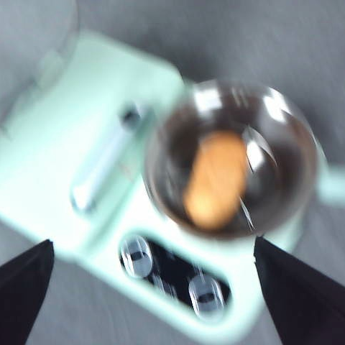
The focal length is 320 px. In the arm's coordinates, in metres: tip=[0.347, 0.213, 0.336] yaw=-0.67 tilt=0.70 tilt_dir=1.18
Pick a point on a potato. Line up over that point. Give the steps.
Potato: pixel (216, 177)
Spot straight below the gripper: (203, 263)
Error right in the image ≈ 0.022 m
Error up in the image ≈ 0.072 m
Image right, in the arm's axes = (cos(yaw), sin(yaw)) = (cos(-0.67), sin(-0.67)) = (0.784, -0.621)
Image up, in the arm's axes = (-sin(yaw), cos(yaw)) = (0.621, 0.784)
Move = error right × image right + error up × image up = 0.022 × (0.784, -0.621) + 0.072 × (0.621, 0.784) = (0.062, 0.043) m
New position = tip + move = (0.347, 0.213) + (0.062, 0.043) = (0.409, 0.256) m
Length of the move = √(0.062² + 0.043²) = 0.075 m
Lined up to begin with (within 0.02 m)? 0.075 ≥ 0.02, so no
